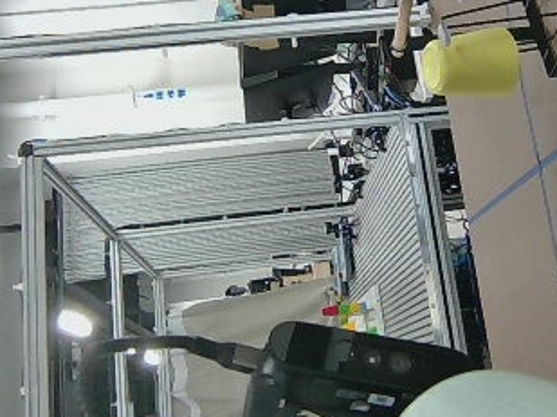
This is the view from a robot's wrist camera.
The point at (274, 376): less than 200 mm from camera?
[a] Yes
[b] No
[b] No
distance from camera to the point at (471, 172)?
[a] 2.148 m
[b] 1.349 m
[b] 1.349 m
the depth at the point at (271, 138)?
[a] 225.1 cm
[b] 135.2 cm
[a] 225.1 cm
